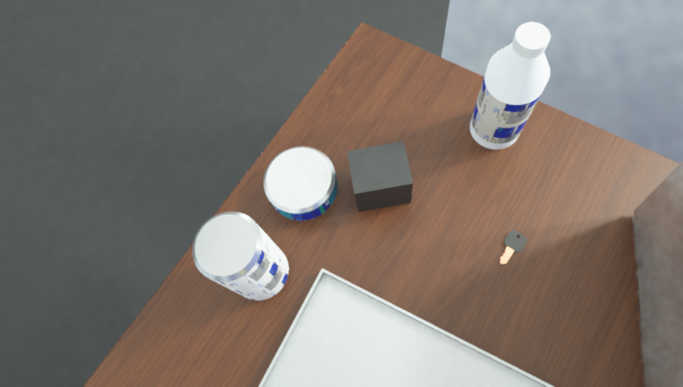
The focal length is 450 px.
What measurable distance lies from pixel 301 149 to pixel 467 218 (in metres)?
0.21

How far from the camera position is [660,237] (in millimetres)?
424

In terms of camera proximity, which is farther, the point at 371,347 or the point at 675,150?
the point at 675,150

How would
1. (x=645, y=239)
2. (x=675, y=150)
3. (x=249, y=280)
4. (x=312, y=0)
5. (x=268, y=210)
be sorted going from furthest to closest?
(x=312, y=0), (x=675, y=150), (x=268, y=210), (x=645, y=239), (x=249, y=280)

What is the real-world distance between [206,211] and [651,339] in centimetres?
121.0

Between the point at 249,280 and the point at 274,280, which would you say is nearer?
the point at 249,280

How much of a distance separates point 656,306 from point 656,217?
3.30 inches

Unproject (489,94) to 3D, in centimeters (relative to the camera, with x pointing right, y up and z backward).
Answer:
(15.3, 10.2, -47.2)

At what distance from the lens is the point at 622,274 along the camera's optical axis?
485 millimetres

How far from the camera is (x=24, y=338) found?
4.328 ft

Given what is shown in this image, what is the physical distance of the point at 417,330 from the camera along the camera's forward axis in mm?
483

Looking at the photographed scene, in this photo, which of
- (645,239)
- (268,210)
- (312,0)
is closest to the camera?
(645,239)

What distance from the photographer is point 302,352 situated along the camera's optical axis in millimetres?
487

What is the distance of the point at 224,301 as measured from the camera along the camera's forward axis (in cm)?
51.9

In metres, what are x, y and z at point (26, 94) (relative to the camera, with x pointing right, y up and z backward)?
(-1.145, 0.358, -1.652)

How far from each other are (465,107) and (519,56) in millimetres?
157

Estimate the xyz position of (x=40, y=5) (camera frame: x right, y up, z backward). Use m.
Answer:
(-1.199, 0.749, -1.813)

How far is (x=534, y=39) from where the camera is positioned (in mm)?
408

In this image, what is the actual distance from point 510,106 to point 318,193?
22.4 cm

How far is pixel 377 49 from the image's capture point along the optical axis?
62.5cm

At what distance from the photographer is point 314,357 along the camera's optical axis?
484 millimetres

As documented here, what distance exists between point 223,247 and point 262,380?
156 millimetres

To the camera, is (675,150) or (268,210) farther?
(675,150)
